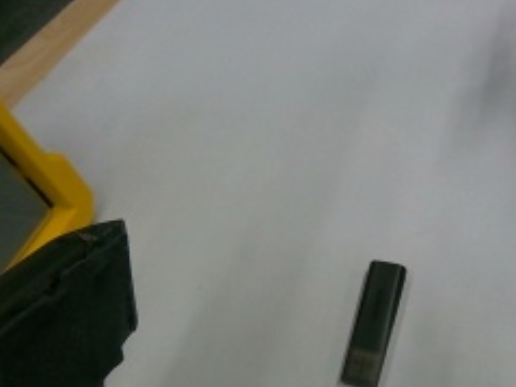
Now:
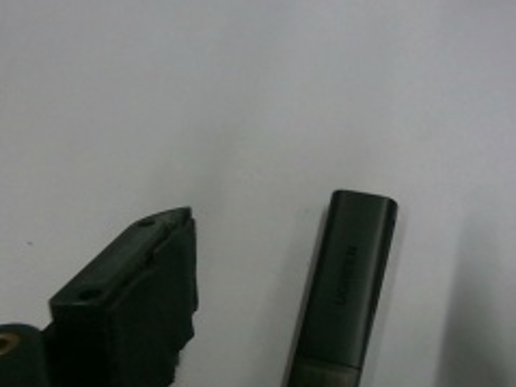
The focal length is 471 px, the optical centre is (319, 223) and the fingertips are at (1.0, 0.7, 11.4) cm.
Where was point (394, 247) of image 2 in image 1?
[404, 293]
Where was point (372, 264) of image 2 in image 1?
[392, 299]
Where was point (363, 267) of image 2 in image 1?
[387, 300]
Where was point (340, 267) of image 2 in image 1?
[374, 300]
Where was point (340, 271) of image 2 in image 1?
[374, 303]
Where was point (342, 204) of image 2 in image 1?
[375, 267]
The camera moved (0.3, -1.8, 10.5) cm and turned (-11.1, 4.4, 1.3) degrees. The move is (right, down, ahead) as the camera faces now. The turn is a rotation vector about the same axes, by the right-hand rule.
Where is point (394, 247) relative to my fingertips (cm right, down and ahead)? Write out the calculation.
Match in image 1: (404, 293)
Lens distortion: small
Corrected for the turn = (404, 293) rotated by (11.1, -4.4, -1.3) degrees = (367, 199)
Parallax in y = 199 - 247 = -48 px
Pixels from centre = 199 - 223 = -24 px
Depth = (focal length · move down - pixels from centre · move ahead) / parallax = (471 · (-1.8) - (-24) · 10.5) / (-48) = (-847.8 - (-252)) / (-48) = -595.8 / (-48) = 12.4 cm
Right of the camera = (x - centre x) · depth / focal length = (394 - 319) · 12.4 / 471 = 2.0 cm
Down from the camera = (y - centre y) · depth / focal length = (247 - 223) · 12.4 / 471 = 0.6 cm
From the fingertips = (right, down, depth) - fingertips = (2.0, 0.6, 12.4) - (1.0, 0.7, 11.4) = (1.0, -0.1, 1.0) cm
Between the fingers? maybe
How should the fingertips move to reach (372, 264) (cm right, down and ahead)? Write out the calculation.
Match in image 1: (392, 299)
Lens distortion: small
Corrected for the turn = (392, 299) rotated by (11.1, -4.4, -1.3) degrees = (355, 206)
Parallax in y = 206 - 264 = -58 px
Pixels from centre = 206 - 223 = -17 px
Depth = (focal length · move down - pixels from centre · move ahead) / parallax = (471 · (-1.8) - (-17) · 10.5) / (-58) = (-847.8 - (-178.5)) / (-58) = -669.3 / (-58) = 11.5 cm
Right of the camera = (x - centre x) · depth / focal length = (372 - 319) · 11.5 / 471 = 1.3 cm
Down from the camera = (y - centre y) · depth / focal length = (264 - 223) · 11.5 / 471 = 1.0 cm
From the fingertips = (right, down, depth) - fingertips = (1.3, 1.0, 11.5) - (1.0, 0.7, 11.4) = (0.3, 0.3, 0.1) cm
Between the fingers? yes
